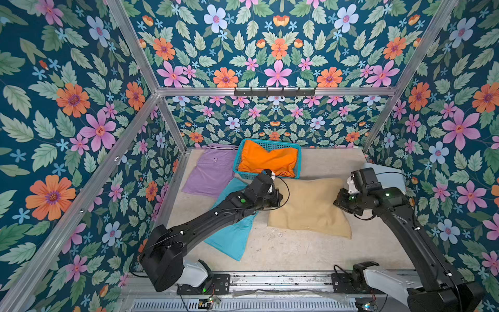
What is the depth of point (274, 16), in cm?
72.5
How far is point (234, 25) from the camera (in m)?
0.75
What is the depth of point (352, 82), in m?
0.93
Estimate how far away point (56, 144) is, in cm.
52.3
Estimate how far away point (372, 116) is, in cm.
109.0
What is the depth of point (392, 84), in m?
0.94
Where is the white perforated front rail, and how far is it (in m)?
(254, 305), 0.713 m
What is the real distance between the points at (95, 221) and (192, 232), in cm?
44.3
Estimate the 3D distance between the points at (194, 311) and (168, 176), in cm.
69.5
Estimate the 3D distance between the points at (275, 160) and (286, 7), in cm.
68.5
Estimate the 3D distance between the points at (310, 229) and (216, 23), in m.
0.90
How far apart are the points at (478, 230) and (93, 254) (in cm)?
126.2
